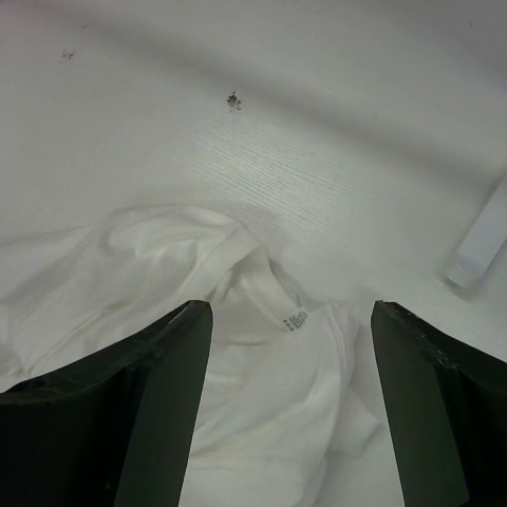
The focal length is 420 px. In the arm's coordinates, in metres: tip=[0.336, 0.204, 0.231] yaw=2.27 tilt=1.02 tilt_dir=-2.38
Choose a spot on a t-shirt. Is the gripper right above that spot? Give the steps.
T-shirt: pixel (262, 390)
Spot straight below the gripper: (318, 314)
Offset right in the picture ≈ -0.036 m
Offset up in the picture ≈ -0.051 m
Picture right, in the arm's axes = (cos(yaw), sin(yaw)) = (cos(2.27), sin(2.27)) = (-0.644, 0.765)
Picture up, in the arm's axes = (-sin(yaw), cos(yaw)) = (-0.765, -0.644)
Move = offset right × picture right + offset up × picture up = -0.036 × (-0.644, 0.765) + (-0.051) × (-0.765, -0.644) = (0.062, 0.005) m
Target = tip + move = (0.336, 0.204) + (0.062, 0.005) = (0.398, 0.209) m
Length of the move = √(0.062² + 0.005²) = 0.062 m
Lined up (within 0.02 m)? 0.062 ≥ 0.02, so no
